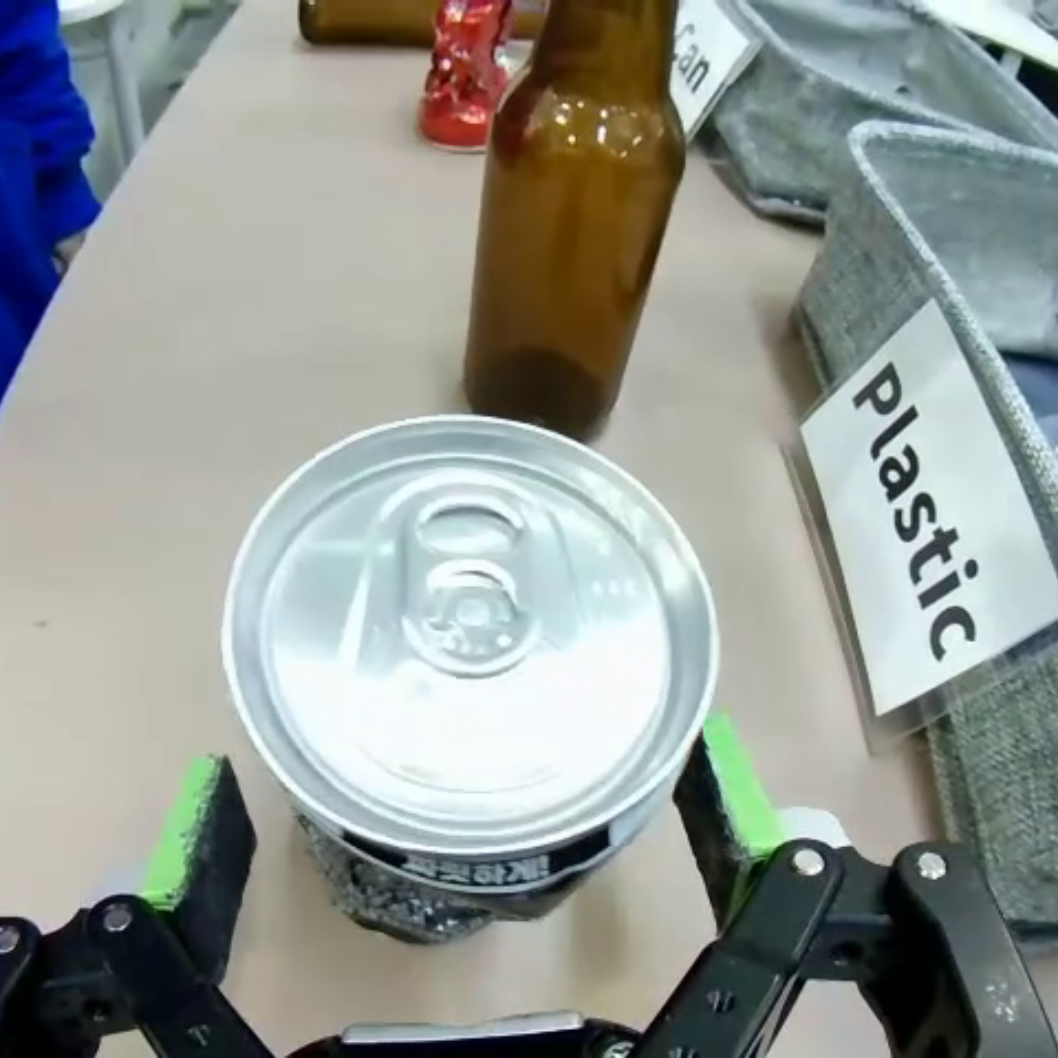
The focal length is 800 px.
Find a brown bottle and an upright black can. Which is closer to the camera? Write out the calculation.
Brown bottle: pixel (574, 221), depth: about 19.1 cm
Upright black can: pixel (472, 640), depth: about 8.4 cm
Depths: 8.4 < 19.1
Answer: upright black can
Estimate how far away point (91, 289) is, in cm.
30.7
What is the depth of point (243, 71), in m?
0.432
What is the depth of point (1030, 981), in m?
0.060
